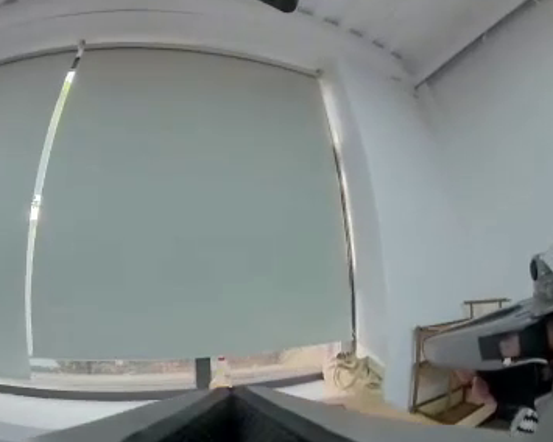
From where this photo was taken, how far away is the point at <359, 153>? Answer: About 152 centimetres.
From where this photo was taken, how far away is the point at <337, 95>? Answer: About 172 centimetres.
From where this photo was taken, how far away is the point at <421, 189>? Answer: About 166 centimetres.
From where this photo was taken, how far away is the point at <273, 330>? Answer: About 109 centimetres.
From where this photo was taken, how far away is the point at <284, 217>? Answer: About 132 centimetres.
From where this photo was taken, how far away is the point at <70, 366>? Answer: About 68 centimetres.
